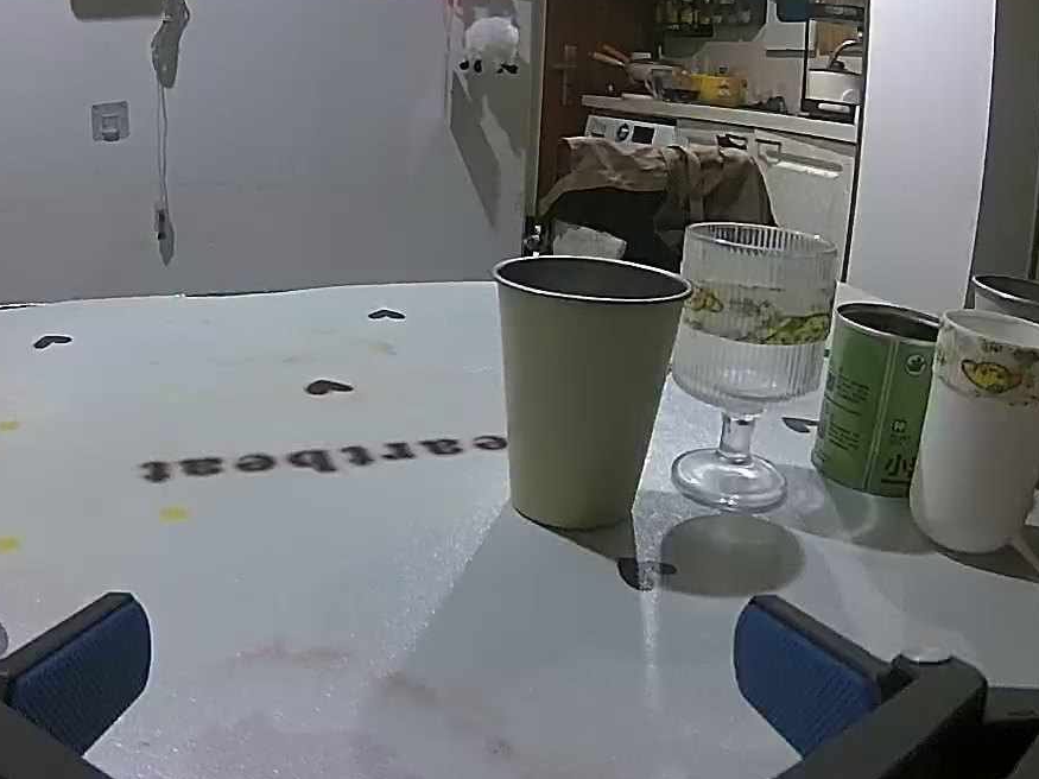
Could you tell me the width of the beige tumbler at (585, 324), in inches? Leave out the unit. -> 2.6
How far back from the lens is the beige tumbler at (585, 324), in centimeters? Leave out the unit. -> 33.9
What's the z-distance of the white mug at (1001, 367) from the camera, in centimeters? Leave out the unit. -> 32.0
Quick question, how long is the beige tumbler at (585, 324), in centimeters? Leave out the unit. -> 12.5
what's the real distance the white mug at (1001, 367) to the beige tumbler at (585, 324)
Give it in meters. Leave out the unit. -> 0.181
